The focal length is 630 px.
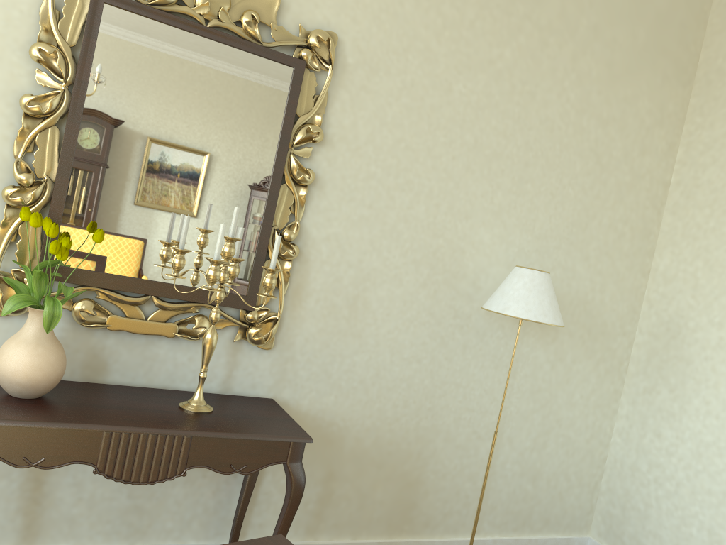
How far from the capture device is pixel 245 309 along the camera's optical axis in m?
2.59

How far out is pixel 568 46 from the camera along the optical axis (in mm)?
3208

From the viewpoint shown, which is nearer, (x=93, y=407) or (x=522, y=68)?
(x=93, y=407)

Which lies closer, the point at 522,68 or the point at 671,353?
the point at 522,68

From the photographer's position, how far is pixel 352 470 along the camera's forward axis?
297 cm

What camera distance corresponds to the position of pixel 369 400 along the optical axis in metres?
2.96

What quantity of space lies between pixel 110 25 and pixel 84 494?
5.82ft

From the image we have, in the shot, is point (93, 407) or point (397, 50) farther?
point (397, 50)

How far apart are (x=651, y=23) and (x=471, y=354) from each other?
2.06 meters

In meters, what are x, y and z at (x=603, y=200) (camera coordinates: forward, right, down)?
(3.45, 1.32, -0.39)

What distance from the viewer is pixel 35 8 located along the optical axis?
7.18 ft

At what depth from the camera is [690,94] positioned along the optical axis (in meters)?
3.63

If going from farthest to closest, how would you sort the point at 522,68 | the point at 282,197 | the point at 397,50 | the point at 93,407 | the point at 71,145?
the point at 522,68 > the point at 397,50 > the point at 282,197 > the point at 71,145 > the point at 93,407

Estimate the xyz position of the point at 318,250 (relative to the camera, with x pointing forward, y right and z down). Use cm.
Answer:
(276, -19, -9)

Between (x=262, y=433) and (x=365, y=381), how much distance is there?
83 centimetres

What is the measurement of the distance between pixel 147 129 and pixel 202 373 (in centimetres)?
93

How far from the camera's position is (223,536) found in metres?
2.73

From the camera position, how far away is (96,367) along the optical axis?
95.3 inches

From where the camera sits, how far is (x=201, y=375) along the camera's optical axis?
2.31 m

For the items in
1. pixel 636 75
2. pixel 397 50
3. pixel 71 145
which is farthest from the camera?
pixel 636 75

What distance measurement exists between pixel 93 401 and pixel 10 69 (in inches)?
46.4

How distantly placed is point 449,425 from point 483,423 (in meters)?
0.21

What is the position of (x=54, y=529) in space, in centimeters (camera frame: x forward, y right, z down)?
(243, -119, 99)
